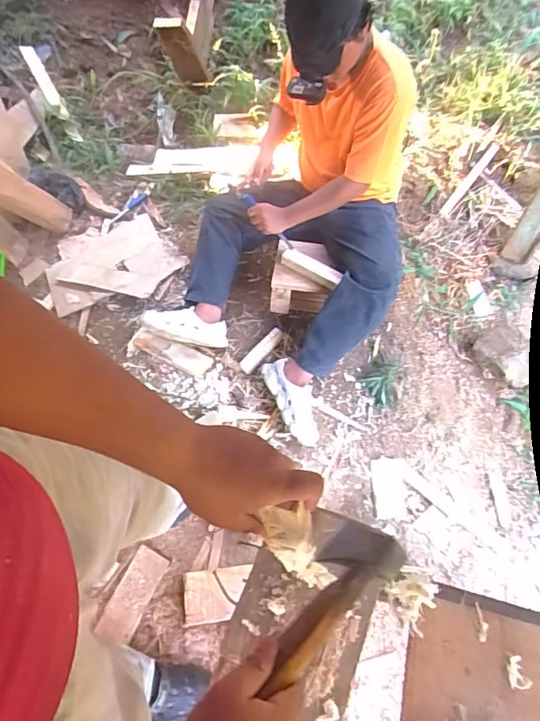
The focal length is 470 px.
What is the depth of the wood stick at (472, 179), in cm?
172.2
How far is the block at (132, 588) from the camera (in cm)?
117.4
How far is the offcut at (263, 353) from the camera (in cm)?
154.4
